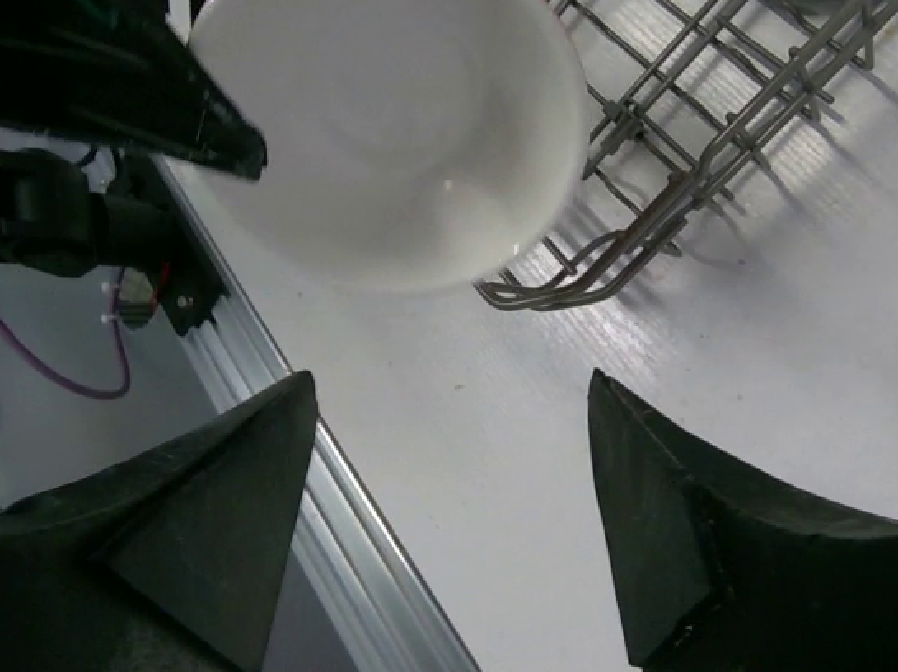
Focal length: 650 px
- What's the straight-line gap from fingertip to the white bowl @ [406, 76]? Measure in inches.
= 3.9
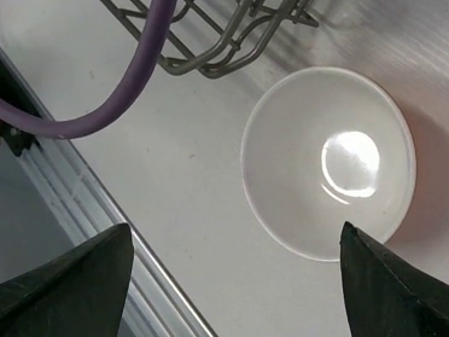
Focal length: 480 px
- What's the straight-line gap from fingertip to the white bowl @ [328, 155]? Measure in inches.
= 8.0
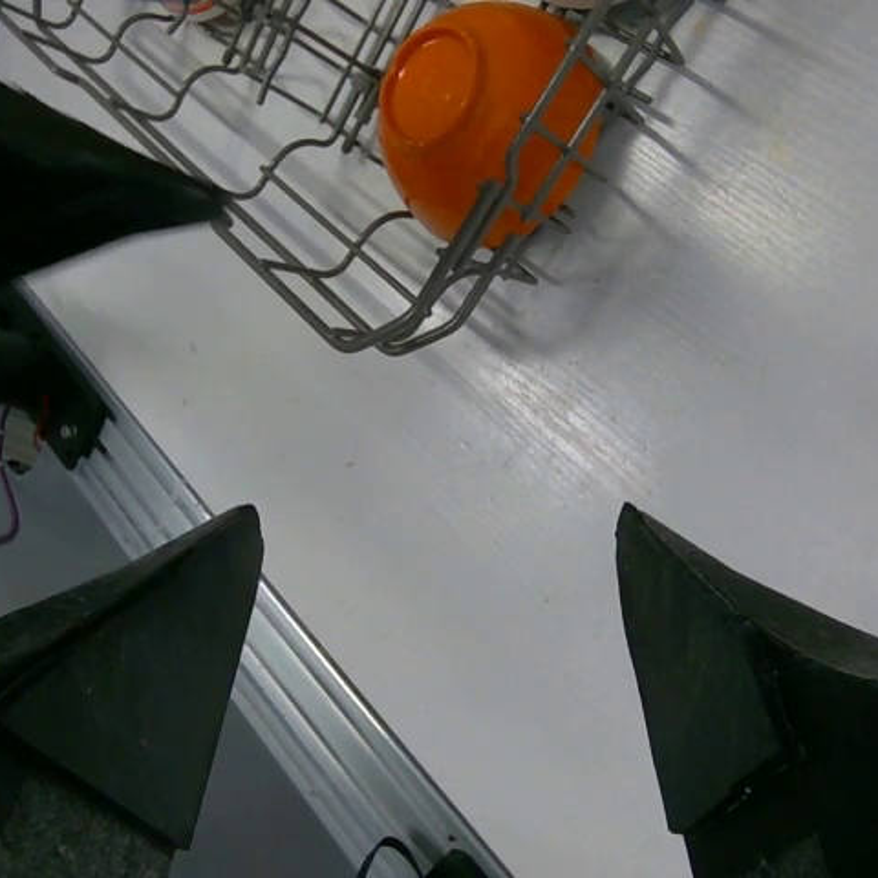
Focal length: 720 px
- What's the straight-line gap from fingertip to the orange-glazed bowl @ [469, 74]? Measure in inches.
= 9.2
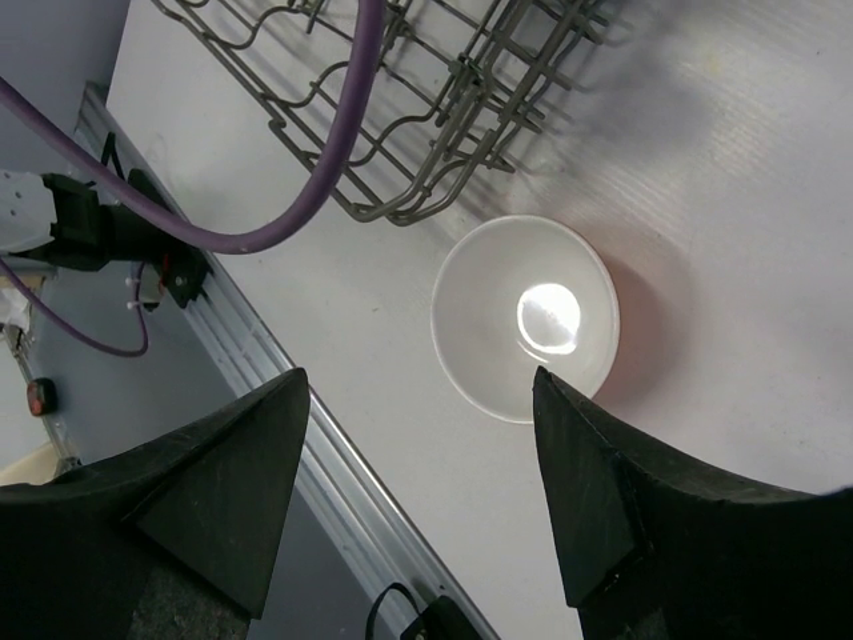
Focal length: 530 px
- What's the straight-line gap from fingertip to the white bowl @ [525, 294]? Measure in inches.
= 8.3
